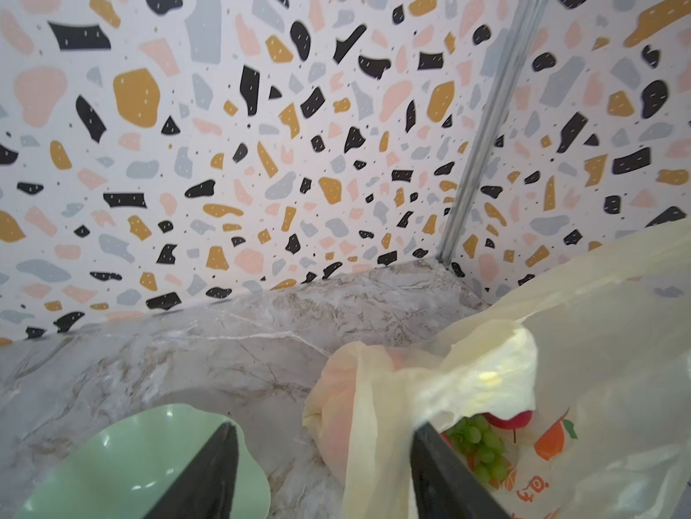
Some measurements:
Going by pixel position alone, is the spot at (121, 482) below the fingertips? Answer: Yes.
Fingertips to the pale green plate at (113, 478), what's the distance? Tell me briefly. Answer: 347 mm away.
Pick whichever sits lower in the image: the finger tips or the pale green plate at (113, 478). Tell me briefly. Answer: In the image, the pale green plate at (113, 478) appears lower than the finger tips.
